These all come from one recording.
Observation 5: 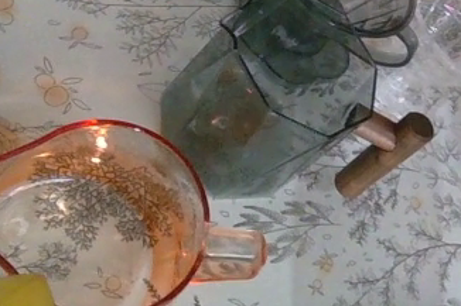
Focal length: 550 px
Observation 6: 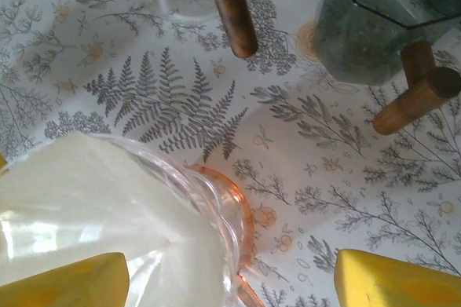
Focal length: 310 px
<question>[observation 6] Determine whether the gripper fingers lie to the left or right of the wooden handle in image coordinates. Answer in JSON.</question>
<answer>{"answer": "left"}</answer>
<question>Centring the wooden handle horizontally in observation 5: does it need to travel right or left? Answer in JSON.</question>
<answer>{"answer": "left"}</answer>
